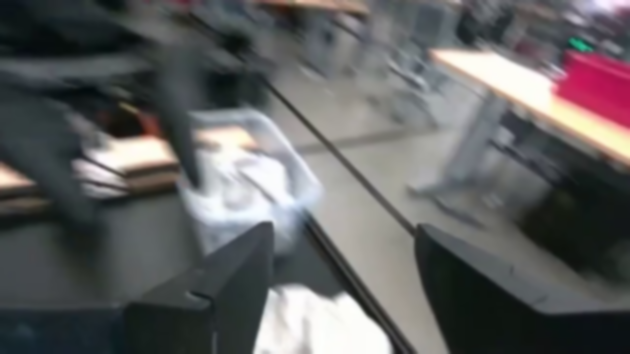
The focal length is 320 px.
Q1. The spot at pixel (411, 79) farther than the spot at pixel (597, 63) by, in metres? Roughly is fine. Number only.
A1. 1.4

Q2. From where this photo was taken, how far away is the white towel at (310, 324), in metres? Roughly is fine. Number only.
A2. 0.4

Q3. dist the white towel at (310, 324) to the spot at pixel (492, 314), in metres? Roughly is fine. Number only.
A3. 0.4

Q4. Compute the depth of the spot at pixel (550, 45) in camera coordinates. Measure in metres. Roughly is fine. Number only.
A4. 3.3

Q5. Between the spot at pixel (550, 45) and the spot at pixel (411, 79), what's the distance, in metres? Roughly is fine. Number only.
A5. 1.6

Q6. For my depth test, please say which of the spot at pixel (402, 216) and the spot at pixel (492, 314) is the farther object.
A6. spot at pixel (402, 216)

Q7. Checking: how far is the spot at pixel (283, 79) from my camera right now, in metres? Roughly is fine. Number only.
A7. 3.4

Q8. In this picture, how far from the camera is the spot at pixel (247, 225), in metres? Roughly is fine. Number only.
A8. 0.5

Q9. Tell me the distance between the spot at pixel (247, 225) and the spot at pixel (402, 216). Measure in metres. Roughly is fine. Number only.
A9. 1.7

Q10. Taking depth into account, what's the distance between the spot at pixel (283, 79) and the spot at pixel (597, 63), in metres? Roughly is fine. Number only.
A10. 2.6

